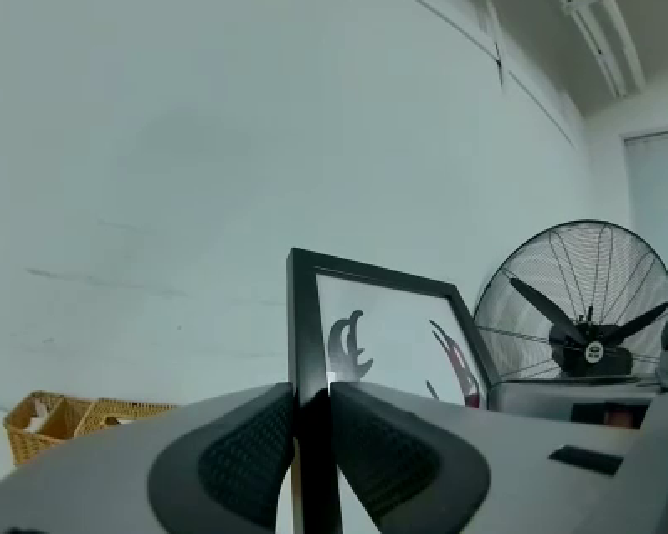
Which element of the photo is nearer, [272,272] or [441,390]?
[441,390]

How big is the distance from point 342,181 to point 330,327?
17.25 inches

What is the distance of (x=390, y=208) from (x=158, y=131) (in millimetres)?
511

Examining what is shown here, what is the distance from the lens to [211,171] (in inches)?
16.13

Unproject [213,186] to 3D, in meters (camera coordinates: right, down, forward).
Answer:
(-0.216, -0.147, 0.413)

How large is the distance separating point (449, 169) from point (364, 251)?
0.367 meters

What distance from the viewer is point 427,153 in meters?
0.622

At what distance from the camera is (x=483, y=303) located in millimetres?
732

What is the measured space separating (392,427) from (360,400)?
0.021 metres

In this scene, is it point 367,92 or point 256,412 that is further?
point 367,92

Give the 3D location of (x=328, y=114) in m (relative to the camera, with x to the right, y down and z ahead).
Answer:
(-0.006, -0.331, 0.499)

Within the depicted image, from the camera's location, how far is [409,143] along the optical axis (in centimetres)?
59.4

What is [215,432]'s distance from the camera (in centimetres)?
6.0

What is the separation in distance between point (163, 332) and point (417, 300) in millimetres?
433

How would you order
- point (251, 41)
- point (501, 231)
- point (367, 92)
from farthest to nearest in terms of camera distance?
point (501, 231) → point (367, 92) → point (251, 41)

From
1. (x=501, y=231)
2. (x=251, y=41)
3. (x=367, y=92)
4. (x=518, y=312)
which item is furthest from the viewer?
(x=501, y=231)

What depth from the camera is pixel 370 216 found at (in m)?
0.556

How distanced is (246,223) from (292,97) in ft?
0.935

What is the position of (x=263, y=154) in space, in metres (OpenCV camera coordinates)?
(-0.132, -0.217, 0.448)

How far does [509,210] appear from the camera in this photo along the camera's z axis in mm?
801

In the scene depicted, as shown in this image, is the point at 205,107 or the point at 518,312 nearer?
the point at 205,107

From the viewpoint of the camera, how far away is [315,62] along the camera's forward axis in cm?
47.8

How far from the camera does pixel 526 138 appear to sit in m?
0.866
